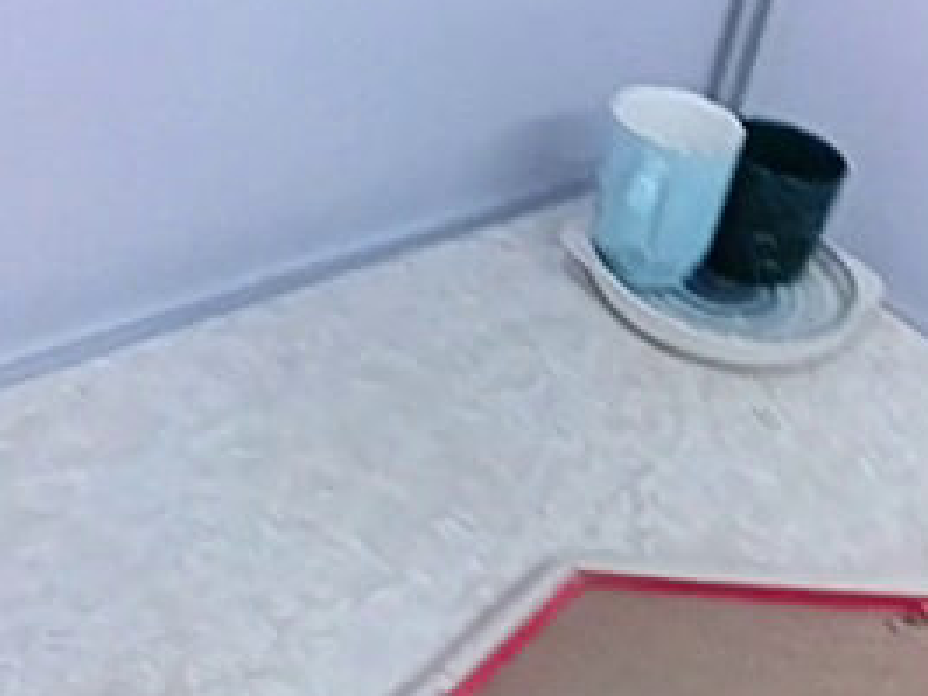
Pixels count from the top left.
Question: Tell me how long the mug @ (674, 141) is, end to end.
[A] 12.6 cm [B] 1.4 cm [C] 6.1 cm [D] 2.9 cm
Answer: [A]

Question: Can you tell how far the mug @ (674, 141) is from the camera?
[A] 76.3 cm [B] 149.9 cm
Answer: [A]

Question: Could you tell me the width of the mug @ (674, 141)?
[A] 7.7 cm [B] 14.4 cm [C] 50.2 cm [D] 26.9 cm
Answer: [A]

